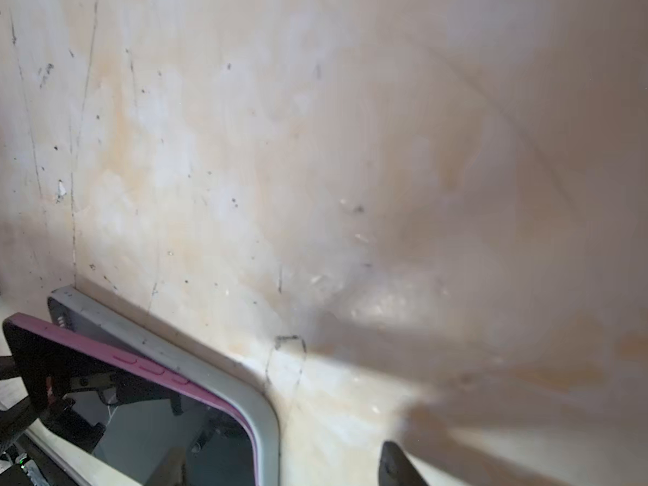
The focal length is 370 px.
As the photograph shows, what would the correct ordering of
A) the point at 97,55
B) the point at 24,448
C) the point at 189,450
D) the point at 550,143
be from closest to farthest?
the point at 550,143 < the point at 97,55 < the point at 189,450 < the point at 24,448

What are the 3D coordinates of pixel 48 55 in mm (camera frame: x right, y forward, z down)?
(-103, 127, -65)

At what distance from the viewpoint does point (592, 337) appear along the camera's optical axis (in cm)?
7.2

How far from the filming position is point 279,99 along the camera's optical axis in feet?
0.28

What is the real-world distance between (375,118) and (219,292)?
7.3 centimetres

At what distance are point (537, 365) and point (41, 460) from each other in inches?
17.81

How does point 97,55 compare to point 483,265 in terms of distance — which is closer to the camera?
point 483,265

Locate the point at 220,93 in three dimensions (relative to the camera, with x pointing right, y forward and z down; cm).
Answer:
(-2.7, 9.4, -3.6)

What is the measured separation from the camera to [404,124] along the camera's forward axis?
75 mm

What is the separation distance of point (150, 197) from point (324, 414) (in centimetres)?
8.9

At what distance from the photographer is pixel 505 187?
71 millimetres

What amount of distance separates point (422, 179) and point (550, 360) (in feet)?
0.14

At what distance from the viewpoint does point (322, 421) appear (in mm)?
114

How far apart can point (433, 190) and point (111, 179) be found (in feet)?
0.38

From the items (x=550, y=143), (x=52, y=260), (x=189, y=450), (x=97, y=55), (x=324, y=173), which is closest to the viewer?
(x=550, y=143)

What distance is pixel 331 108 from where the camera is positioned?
0.08 meters

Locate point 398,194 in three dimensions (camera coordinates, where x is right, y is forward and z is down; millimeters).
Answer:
(15, 80, -9)

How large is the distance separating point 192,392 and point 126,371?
32 millimetres

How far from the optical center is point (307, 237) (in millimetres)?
95

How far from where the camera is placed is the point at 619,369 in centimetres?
7.1

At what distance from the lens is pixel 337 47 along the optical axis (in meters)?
0.08

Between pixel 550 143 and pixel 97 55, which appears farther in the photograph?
pixel 97 55

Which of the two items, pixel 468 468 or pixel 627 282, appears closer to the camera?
pixel 627 282
